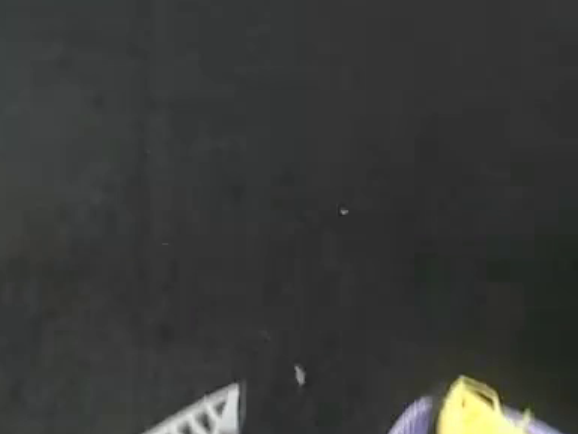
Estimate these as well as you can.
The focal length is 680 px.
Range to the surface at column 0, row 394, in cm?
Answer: Roughly 33.4 cm
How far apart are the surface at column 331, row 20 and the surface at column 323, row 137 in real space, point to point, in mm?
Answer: Roughly 71 mm
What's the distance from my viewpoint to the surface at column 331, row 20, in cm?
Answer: Roughly 38.4 cm
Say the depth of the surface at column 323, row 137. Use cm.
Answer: Roughly 36.3 cm
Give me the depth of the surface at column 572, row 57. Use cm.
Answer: Roughly 36.9 cm
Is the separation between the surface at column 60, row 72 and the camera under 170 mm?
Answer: No
